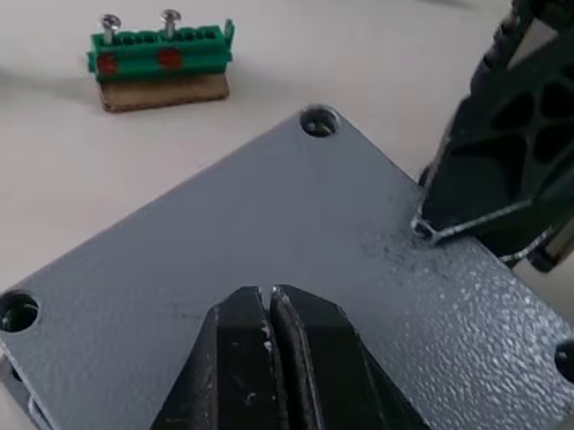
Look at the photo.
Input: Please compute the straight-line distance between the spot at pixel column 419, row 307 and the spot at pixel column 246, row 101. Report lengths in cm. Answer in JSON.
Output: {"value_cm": 13.1}
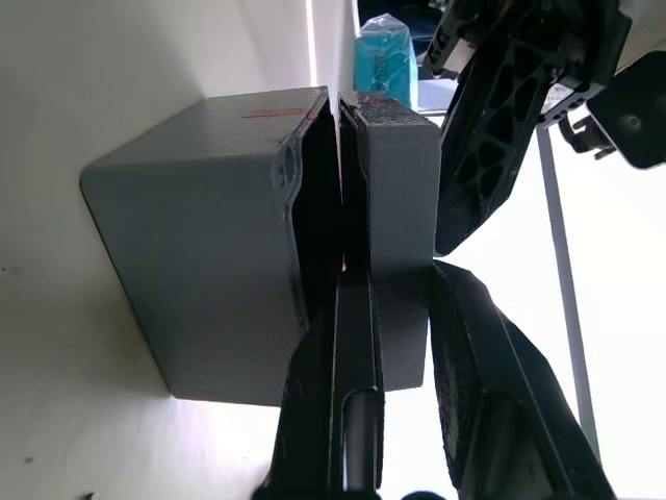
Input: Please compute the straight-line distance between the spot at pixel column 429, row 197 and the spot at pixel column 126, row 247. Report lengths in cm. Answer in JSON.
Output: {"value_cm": 6.8}
